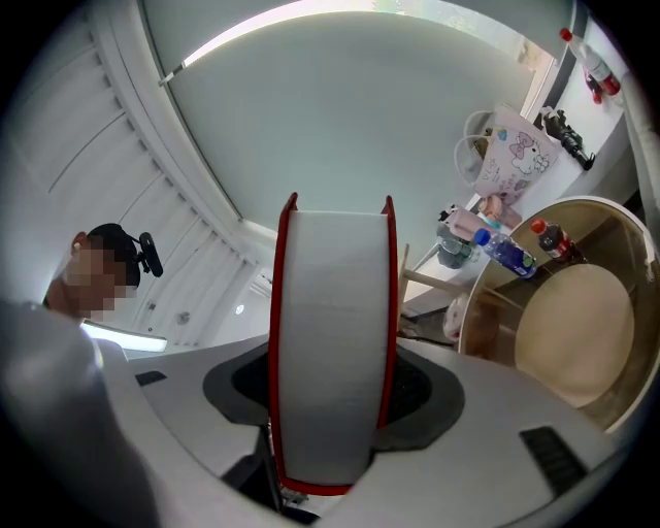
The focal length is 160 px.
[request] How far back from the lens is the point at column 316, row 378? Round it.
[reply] It's roughly 7 centimeters from the lens.
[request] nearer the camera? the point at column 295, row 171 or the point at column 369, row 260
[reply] I'd say the point at column 369, row 260.
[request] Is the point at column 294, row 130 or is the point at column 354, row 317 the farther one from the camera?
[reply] The point at column 294, row 130.
